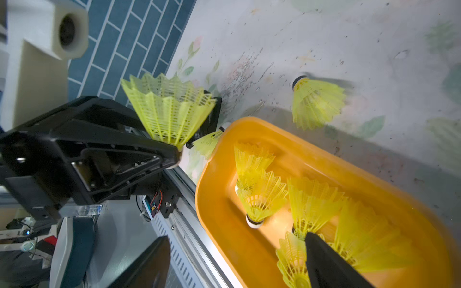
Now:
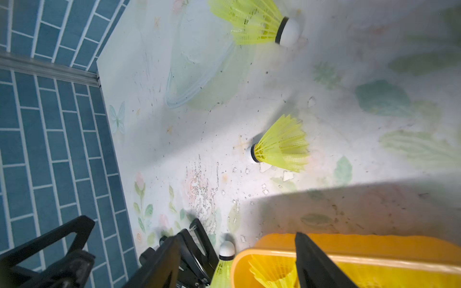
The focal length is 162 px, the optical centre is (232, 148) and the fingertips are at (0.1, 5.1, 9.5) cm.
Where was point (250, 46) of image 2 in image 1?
out of view
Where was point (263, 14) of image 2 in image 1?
out of view
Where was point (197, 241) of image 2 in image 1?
[210, 111]
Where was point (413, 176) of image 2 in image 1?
[426, 163]
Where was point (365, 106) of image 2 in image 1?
[447, 85]
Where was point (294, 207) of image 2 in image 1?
[304, 131]
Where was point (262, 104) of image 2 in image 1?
[356, 32]
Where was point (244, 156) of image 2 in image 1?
[299, 69]
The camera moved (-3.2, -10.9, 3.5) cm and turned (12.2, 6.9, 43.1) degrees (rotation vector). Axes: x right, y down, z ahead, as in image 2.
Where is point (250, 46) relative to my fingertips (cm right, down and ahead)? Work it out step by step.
Same point in image 1: out of view, so can't triangulate
Depth ≈ 24.5 cm
Right of the camera ≈ 2.8 cm
Down from the camera ≈ -14.5 cm
Offset = (right, down, depth) - fingertips = (2.8, -14.5, 24.5) - (0.1, 5.1, 9.5) = (2.7, -19.6, 15.0) cm
Between the fingers? no
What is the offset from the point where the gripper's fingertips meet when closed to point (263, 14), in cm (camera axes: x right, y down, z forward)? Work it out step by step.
Same point in image 1: out of view, so can't triangulate
Depth ≈ 20.6 cm
Right of the camera ≈ 3.9 cm
Down from the camera ≈ -16.0 cm
Offset = (right, down, depth) - fingertips = (3.9, -16.0, 20.6) - (0.1, 5.1, 9.5) = (3.8, -21.1, 11.1) cm
Between the fingers? no
